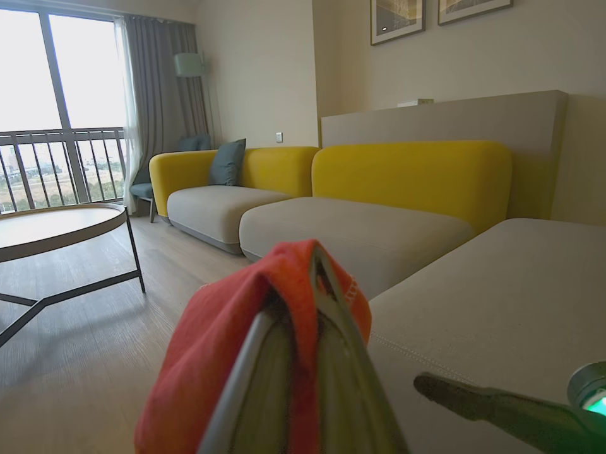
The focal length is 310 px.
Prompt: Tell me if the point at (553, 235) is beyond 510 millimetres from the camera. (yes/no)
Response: Yes

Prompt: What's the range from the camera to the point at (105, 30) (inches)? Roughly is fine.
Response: That's 119 inches.

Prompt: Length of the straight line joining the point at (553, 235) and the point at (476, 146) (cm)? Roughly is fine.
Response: It's about 49 centimetres.

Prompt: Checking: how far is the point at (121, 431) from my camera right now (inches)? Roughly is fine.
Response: Its depth is about 33 inches.

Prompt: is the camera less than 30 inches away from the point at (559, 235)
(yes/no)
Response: No

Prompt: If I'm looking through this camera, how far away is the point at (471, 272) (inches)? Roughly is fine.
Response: Around 29 inches.

